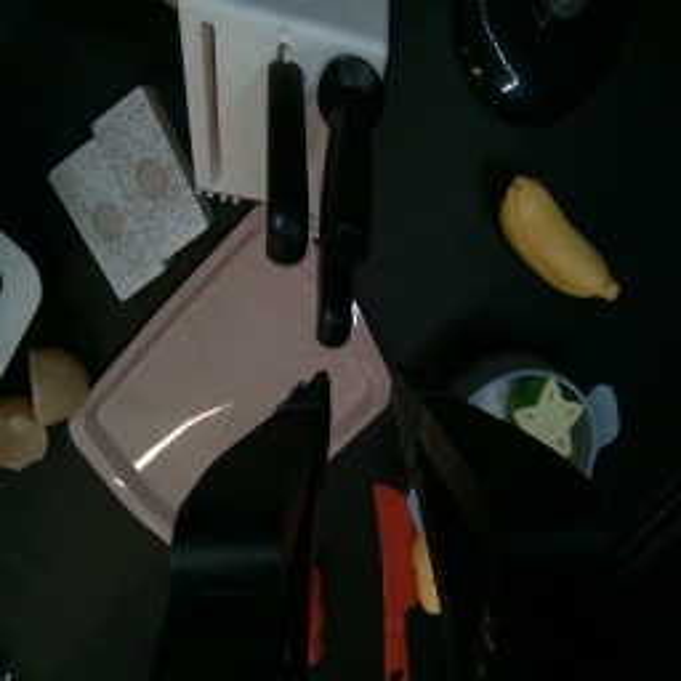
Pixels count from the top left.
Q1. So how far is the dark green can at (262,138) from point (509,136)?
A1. Not visible

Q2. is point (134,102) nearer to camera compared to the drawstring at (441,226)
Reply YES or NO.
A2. Not in view

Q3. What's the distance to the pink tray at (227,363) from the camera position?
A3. 12.5 in

